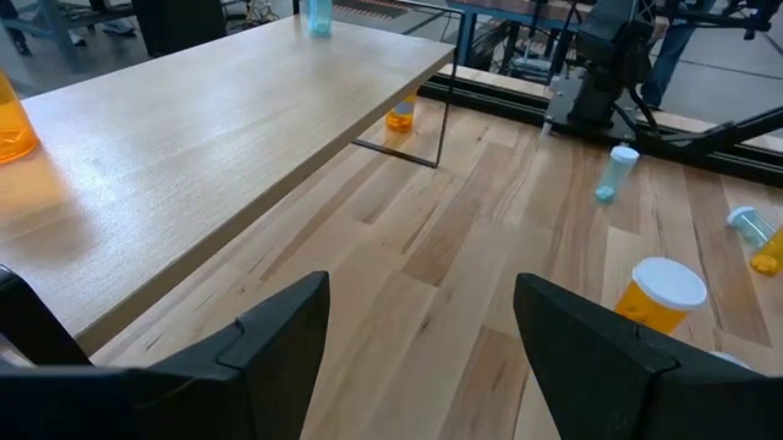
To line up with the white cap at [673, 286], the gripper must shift right.
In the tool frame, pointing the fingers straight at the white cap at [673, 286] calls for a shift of 18 centimetres right and 8 centimetres down.
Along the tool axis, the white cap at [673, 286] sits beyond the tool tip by 15 centimetres.
